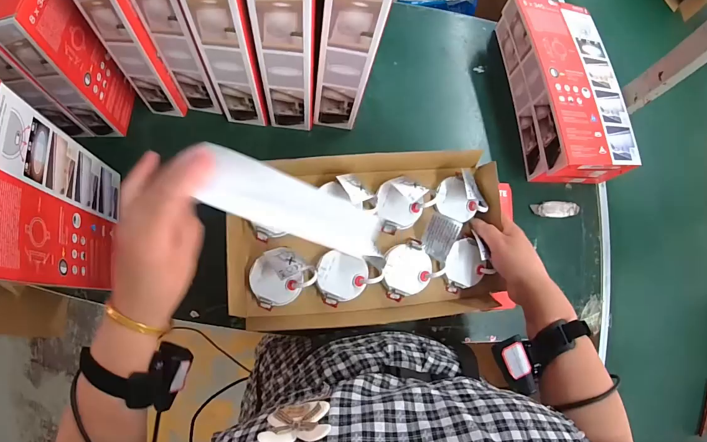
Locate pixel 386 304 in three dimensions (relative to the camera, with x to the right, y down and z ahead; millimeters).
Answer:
(42, 102, 459)

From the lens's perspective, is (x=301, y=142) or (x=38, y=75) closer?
(x=38, y=75)

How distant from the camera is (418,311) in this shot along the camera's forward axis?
0.47 metres

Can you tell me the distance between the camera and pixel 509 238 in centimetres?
42.8

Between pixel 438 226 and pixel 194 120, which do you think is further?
pixel 194 120

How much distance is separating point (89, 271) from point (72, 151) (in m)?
0.15

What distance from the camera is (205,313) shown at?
501mm

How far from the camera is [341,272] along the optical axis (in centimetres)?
44.1

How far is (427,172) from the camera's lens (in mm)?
492

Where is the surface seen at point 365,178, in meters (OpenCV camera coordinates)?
(0.015, -0.053, 0.473)

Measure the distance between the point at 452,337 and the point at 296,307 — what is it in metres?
0.25

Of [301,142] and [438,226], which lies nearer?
[438,226]

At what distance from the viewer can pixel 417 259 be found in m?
0.45

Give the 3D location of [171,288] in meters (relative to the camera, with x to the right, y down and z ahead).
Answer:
(-0.142, 0.055, 0.274)

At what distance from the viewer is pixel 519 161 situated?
23.85 inches

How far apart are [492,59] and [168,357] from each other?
69.8 centimetres

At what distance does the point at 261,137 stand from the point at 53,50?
340mm

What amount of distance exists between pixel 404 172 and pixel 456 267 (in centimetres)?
13.7

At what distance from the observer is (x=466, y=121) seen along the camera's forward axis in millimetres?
604

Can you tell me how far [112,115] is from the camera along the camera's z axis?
47.4 cm

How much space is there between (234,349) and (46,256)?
38.90 inches
